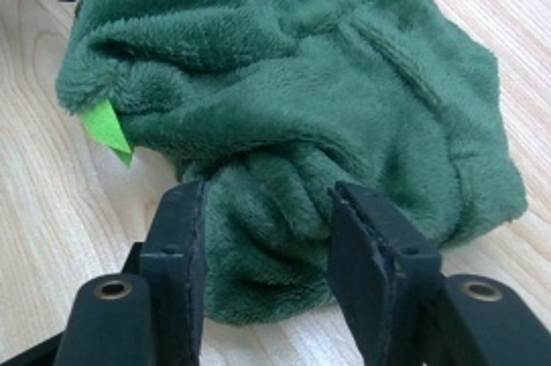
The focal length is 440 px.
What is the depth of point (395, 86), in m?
0.133
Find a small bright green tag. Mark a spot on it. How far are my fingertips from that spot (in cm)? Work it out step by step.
Where the fingertips would meet: at (266, 214), depth ≈ 11.2 cm
Small bright green tag: at (106, 129), depth ≈ 12.7 cm
Ahead = object depth - fingertip depth = 12.7 - 11.2 = 1.5 cm
Right of the fingertips ≈ -4.4 cm
Down from the fingertips ≈ -2.4 cm
Straight-line distance = √(ahead² + right² + down²) = √(1.5² + (-4.4)² + (-2.4)²) = 5.2 cm
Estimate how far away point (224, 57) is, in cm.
12.8
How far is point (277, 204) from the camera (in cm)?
11.8
